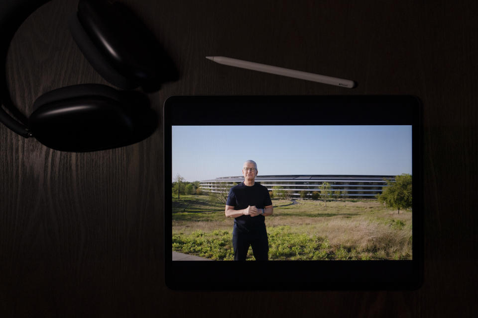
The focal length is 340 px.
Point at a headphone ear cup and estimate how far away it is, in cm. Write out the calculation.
Location: (90, 119)
Edges: (29, 119), (157, 119)
Span in the image = 157 − 29 = 128 px
Physical span ≈ 12.5 cm
Depth = focal length × physical span / span in the image = 340 × 12.5 / 128 = 33.2 cm
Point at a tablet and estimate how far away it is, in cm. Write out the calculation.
Location: (302, 191)
Edges: (165, 191), (420, 193)
Span in the image = √((420 − 165)² + (193 − 191)²) = 255 px
Physical span ≈ 26.2 cm
Depth = focal length × physical span / span in the image = 340 × 26.2 / 255 = 34.9 cm
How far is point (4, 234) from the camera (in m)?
0.39
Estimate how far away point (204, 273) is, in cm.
36.7
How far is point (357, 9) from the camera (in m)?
0.39
